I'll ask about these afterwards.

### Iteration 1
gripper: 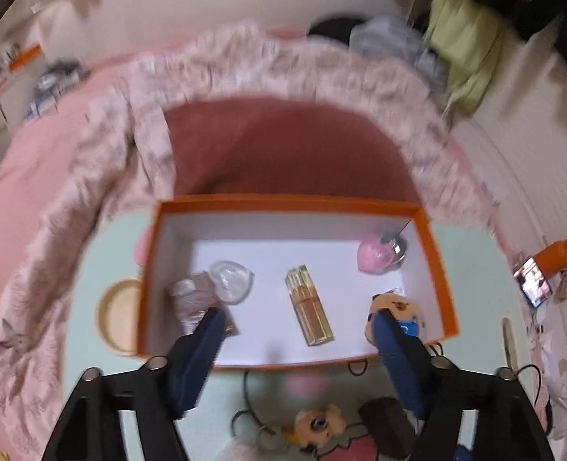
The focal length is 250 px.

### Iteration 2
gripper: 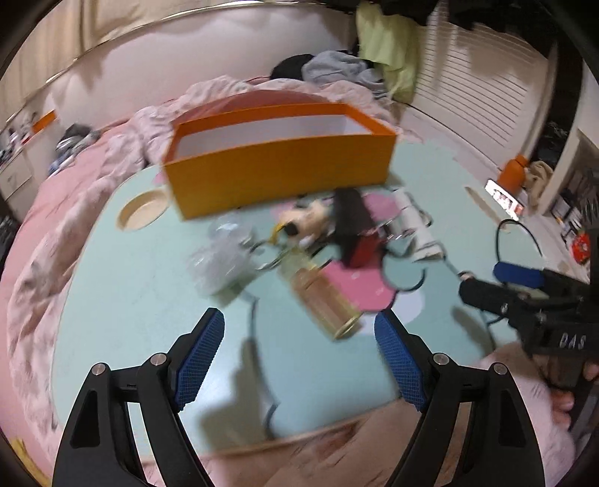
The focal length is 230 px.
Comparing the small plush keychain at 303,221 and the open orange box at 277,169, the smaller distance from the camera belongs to the small plush keychain.
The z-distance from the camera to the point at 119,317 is 14.1 centimeters.
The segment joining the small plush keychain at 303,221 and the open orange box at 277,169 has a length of 6.8 centimeters.
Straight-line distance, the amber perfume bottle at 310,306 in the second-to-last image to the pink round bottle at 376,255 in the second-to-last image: 8.5 centimeters.
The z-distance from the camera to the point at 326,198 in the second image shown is 23.6 centimeters.
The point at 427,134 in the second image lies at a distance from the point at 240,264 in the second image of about 95.3 centimeters.
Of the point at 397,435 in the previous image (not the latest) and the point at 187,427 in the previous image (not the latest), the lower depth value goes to the point at 397,435 in the previous image (not the latest).
